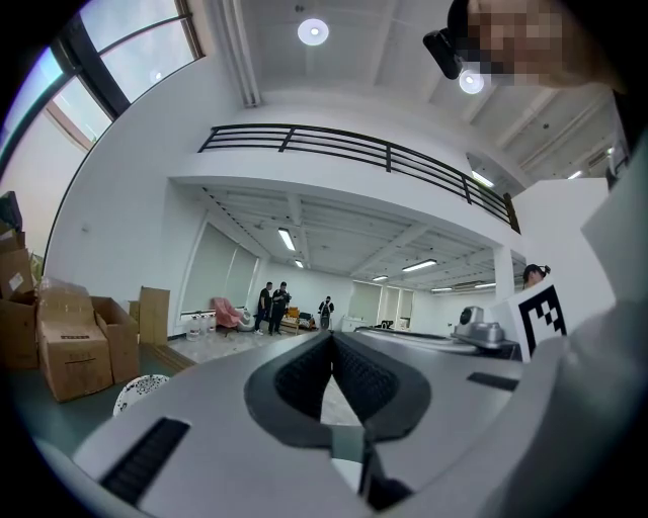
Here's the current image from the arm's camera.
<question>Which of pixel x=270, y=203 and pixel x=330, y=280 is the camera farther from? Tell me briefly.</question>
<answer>Given pixel x=270, y=203 and pixel x=330, y=280, the farther one from the lens is pixel x=330, y=280.</answer>
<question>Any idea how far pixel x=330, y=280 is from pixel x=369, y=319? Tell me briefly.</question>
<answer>The actual distance between pixel x=330, y=280 and pixel x=369, y=319 is close to 2.3 m.</answer>
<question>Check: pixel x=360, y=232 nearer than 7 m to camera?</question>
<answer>yes</answer>
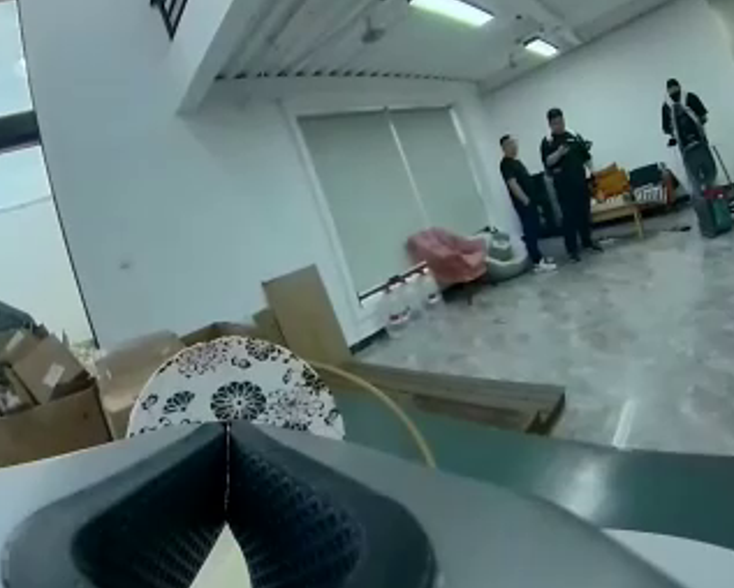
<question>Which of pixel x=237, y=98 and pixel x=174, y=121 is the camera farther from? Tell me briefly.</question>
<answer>Given pixel x=237, y=98 and pixel x=174, y=121, the farther one from the lens is pixel x=237, y=98.</answer>
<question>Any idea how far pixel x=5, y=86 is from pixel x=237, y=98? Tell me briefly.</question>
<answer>The actual distance between pixel x=5, y=86 and pixel x=237, y=98 is close to 2.1 m.</answer>
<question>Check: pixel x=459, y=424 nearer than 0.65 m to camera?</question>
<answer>no</answer>
